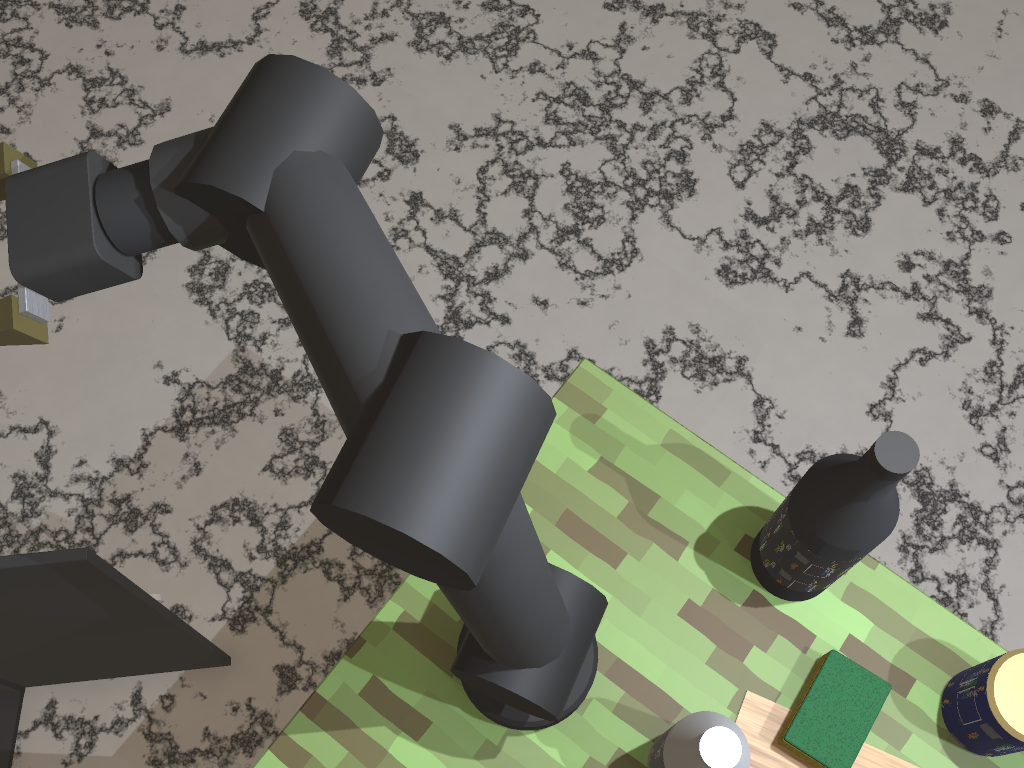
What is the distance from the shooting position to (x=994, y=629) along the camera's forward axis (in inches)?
77.87

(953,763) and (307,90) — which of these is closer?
(307,90)

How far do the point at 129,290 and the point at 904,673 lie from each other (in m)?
1.64

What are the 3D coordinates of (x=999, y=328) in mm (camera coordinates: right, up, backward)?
(907, 103, -2188)

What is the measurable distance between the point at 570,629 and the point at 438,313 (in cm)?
135.2

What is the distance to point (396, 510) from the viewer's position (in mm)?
542

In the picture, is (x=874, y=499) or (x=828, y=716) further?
(x=828, y=716)

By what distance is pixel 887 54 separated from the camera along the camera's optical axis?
242.0 centimetres

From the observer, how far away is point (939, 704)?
101.4 centimetres

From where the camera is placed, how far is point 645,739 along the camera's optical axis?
1.00 metres

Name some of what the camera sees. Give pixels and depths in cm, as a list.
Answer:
- sponge (834,712): 97.8 cm

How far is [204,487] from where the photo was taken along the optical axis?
6.747 ft

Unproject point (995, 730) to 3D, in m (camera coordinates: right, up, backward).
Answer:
(0.378, -0.271, -0.919)

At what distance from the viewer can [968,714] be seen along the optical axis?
3.124 ft

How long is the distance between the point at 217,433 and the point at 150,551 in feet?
0.77

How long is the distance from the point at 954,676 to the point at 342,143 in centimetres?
69.9

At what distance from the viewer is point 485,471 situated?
0.56 metres

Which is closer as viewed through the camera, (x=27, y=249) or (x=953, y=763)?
(x=27, y=249)
